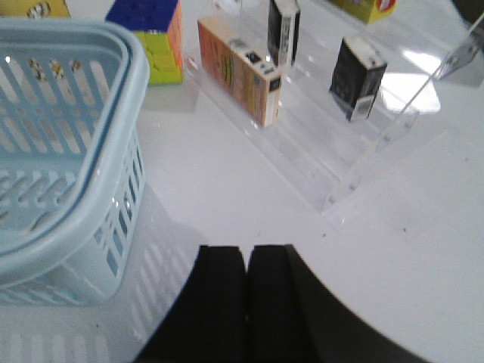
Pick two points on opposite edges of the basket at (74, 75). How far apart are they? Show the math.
Real span ≈ 24.4 cm
Opposite edges: (74, 20), (74, 304)
Span in the image = 304 − 20 = 284 px
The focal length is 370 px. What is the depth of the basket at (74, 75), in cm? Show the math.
Depth = focal length × real span / span in the image = 370 × 24.4 / 284 = 31.8 cm
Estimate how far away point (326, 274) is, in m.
0.378
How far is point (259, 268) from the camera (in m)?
0.103
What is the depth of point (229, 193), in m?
0.435
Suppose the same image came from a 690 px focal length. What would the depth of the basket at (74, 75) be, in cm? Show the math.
Depth = focal length × real span / span in the image = 690 × 24.4 / 284 = 59.3 cm
